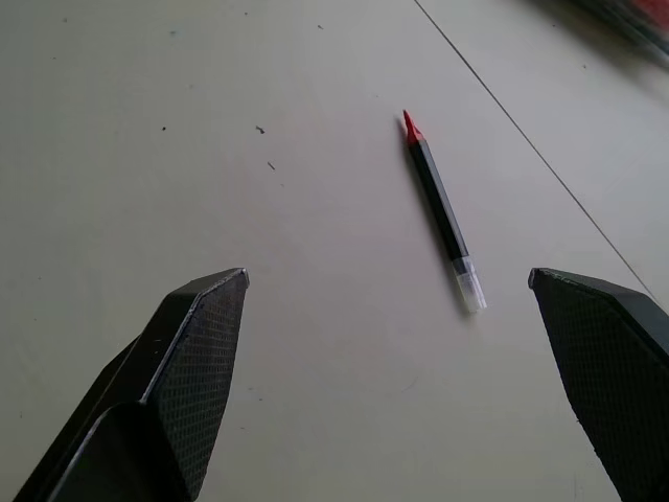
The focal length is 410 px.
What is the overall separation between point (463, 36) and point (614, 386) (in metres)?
0.35

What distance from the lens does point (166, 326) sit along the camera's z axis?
6.8cm

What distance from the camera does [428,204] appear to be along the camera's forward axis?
26.4 cm

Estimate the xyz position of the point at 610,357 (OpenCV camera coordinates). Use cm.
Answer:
(4.9, 1.9, 7.1)

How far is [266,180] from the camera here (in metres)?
0.23

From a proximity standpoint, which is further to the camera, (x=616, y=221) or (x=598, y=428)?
(x=616, y=221)

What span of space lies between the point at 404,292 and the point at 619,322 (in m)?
0.16

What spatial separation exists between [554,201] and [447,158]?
3.73 inches

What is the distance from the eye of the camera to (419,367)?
0.21m

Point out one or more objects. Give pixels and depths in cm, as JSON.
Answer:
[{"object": "marker", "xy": [443, 210], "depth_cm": 23.9}]

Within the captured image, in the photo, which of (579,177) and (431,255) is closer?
(431,255)

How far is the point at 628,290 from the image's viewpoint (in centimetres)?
7.4

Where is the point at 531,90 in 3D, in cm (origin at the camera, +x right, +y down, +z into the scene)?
(17.2, -13.7, 34.8)

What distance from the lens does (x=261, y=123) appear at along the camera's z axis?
0.799 ft

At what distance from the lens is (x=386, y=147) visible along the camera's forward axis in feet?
0.89

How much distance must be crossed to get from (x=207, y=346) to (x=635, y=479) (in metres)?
0.07

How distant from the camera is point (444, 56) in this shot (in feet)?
1.07
